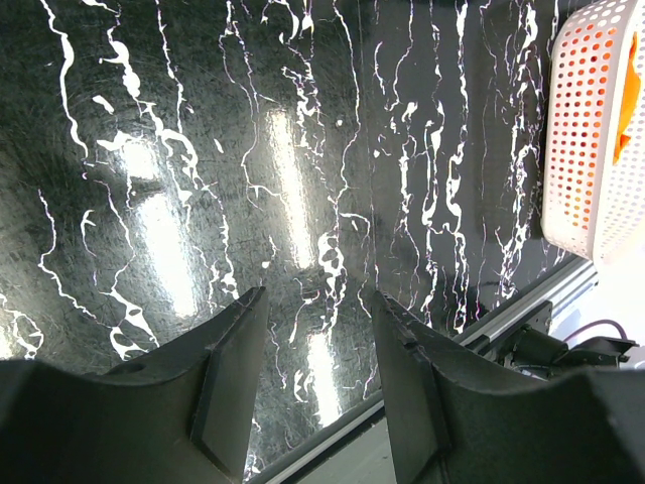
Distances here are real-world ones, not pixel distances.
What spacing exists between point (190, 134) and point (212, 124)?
0.051 feet

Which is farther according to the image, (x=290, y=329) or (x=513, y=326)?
(x=513, y=326)

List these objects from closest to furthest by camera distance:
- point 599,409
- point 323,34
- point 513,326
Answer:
point 599,409, point 323,34, point 513,326

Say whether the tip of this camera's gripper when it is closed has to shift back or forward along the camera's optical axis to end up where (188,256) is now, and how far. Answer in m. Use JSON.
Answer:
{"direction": "forward", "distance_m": 0.117}

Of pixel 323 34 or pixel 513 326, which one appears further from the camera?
pixel 513 326

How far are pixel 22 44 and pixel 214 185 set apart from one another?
0.389ft

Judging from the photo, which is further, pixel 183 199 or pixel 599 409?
pixel 183 199

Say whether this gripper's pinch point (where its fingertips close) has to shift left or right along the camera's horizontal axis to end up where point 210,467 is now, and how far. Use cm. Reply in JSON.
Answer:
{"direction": "left", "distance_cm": 2.1}

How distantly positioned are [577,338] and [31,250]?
89.9 centimetres

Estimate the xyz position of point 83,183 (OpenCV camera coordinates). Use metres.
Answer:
(-0.135, -0.035, 0.218)

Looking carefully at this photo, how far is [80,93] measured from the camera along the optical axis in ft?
0.68

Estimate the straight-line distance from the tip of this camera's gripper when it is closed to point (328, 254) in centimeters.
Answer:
19.1

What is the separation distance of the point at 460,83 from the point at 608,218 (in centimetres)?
42.3

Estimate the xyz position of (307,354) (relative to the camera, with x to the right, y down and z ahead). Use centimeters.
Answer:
(-1.5, 9.8, 35.6)

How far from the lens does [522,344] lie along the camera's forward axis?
577mm

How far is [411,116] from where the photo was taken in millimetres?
357

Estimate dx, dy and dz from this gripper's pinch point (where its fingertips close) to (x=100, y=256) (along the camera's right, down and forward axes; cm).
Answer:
(-13.2, -1.3, 8.4)

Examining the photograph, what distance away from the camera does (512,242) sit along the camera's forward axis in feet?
1.73

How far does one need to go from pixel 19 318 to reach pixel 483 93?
43.7 cm

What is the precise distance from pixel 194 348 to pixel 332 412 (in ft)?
1.14

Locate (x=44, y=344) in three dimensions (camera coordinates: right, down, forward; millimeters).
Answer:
(-163, 58, 227)

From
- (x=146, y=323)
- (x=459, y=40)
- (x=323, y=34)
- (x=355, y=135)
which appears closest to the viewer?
(x=146, y=323)

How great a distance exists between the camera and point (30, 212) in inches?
8.17

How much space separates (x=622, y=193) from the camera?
62.7cm

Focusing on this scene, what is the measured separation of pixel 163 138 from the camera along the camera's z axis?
238mm

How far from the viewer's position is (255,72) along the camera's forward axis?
26.1 cm

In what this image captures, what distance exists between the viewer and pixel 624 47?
394 millimetres
